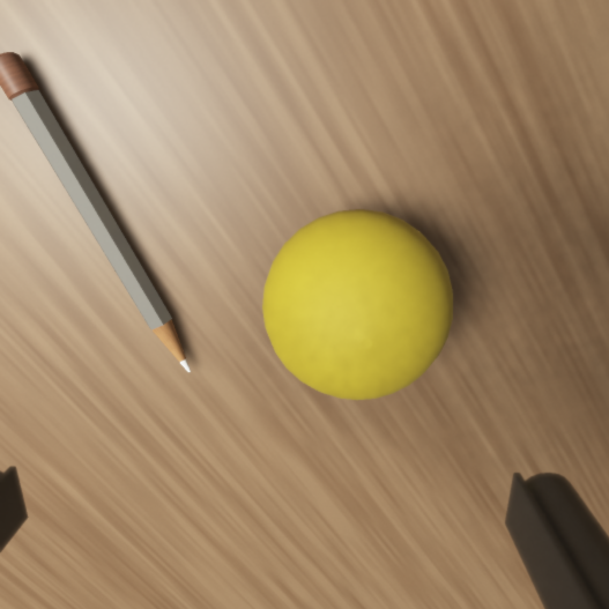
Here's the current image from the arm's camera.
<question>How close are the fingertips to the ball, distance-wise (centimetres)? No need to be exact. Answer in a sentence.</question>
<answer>Right now, the ball is 7 centimetres from the gripper tips.</answer>
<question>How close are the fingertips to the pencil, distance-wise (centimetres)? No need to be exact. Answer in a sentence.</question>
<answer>Right now, the pencil is 14 centimetres from the gripper tips.</answer>
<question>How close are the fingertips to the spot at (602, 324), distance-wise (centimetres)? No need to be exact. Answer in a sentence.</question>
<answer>Right now, the spot at (602, 324) is 19 centimetres from the gripper tips.</answer>
